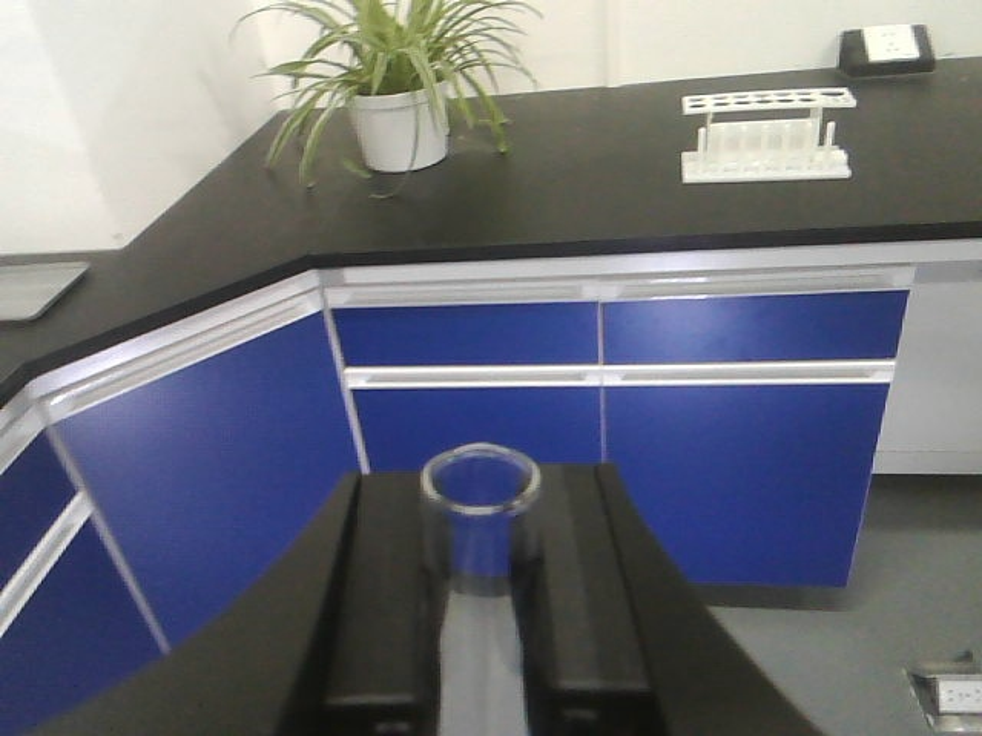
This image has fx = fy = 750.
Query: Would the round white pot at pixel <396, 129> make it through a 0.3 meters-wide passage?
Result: Yes
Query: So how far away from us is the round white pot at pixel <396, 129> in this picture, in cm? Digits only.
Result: 118.1
